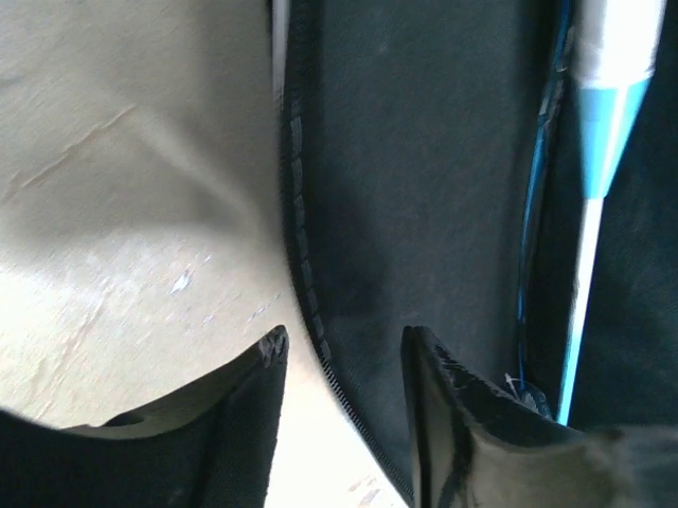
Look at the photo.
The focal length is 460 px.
Seen from the camera, point (624, 259) lies at a depth of 18 cm.
Of the two, point (370, 310) and point (253, 39), the farther is point (370, 310).
The distance from the camera to point (202, 305) is 18 cm.
Taking depth into account, point (202, 305) and point (72, 115) are 8 cm apart.
The camera is separated from point (72, 115) by 12 cm.
